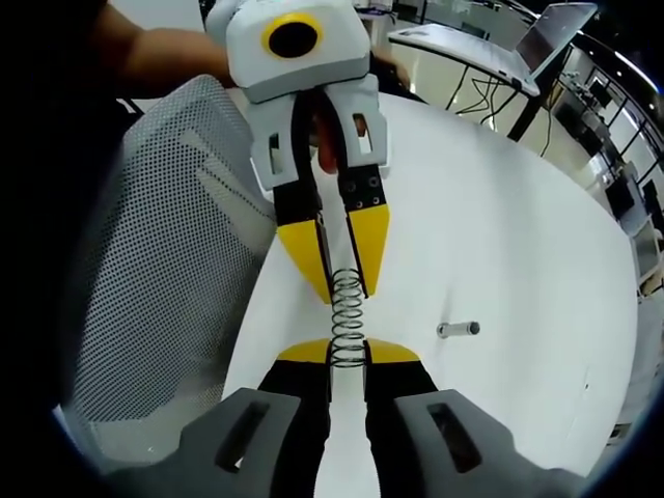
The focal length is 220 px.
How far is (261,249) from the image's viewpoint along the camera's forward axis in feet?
0.88

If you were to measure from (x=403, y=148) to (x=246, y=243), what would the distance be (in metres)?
0.25

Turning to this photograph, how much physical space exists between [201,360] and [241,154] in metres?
0.22

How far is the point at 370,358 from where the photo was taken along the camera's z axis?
3.42 inches

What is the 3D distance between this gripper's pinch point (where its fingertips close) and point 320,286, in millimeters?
41

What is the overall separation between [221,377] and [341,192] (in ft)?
0.86

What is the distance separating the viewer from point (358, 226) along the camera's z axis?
0.12m

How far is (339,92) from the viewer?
0.11 m

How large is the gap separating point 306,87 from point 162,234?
158 millimetres

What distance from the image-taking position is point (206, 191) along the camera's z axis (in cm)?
17.7

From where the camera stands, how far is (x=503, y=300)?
0.20 meters

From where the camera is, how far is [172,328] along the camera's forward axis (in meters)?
0.15

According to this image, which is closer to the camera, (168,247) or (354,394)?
(168,247)

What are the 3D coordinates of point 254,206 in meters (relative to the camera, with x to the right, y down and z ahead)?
(-0.100, -0.047, 0.241)

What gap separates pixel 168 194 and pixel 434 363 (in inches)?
11.29

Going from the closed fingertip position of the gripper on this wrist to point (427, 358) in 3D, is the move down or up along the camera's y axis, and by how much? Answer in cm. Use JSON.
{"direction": "down", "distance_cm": 4.7}

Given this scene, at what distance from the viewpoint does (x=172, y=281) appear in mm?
154

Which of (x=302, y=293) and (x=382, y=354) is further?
(x=302, y=293)

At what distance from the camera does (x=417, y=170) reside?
273mm

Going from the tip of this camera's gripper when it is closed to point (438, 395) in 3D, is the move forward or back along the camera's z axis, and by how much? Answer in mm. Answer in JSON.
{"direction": "back", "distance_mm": 74}

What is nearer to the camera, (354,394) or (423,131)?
(354,394)

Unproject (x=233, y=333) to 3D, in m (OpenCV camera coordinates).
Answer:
(-0.129, 0.105, 0.230)

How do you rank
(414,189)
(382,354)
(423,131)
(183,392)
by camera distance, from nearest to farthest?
(382,354), (183,392), (414,189), (423,131)

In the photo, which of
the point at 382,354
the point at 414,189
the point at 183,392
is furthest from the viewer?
the point at 414,189

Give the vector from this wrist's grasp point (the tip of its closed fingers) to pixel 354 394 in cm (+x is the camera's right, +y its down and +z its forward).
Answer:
(0.9, 7.4, 4.4)

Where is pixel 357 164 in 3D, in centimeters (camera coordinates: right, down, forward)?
(0.9, -4.5, 11.4)

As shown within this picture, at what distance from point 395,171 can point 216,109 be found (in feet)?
0.73
